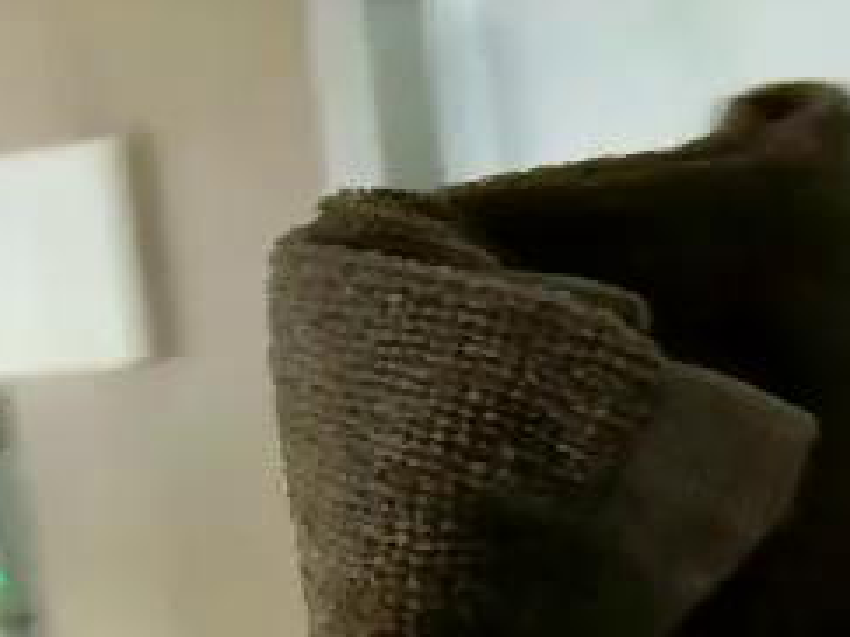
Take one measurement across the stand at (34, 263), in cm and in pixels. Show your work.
Physical span: about 10.7 cm
Edges: (22, 153), (47, 376)
Apparent span = sqrt((47 - 22)^2 + (376 - 153)^2) = 224 px
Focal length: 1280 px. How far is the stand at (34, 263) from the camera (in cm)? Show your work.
Depth = focal length * physical span / apparent span = 1280 * 10.7 / 224 = 61.1 cm
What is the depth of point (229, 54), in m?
0.459
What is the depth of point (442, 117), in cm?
31.6
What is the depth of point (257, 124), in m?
0.444
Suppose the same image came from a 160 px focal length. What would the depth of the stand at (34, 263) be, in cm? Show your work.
Depth = focal length * physical span / apparent span = 160 * 10.7 / 224 = 7.6 cm
